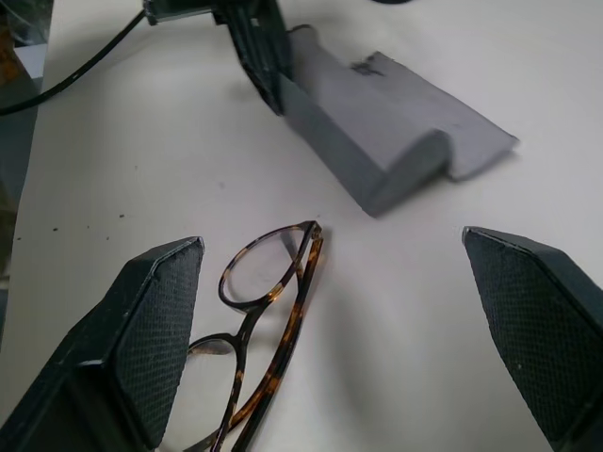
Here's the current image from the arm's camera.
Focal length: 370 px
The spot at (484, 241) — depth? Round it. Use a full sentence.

The camera is separated from the spot at (484, 241) by 9cm.

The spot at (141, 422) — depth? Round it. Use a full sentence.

The camera is separated from the spot at (141, 422) by 6cm.

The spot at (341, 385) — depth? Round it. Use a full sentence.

The camera is separated from the spot at (341, 385) by 16cm.

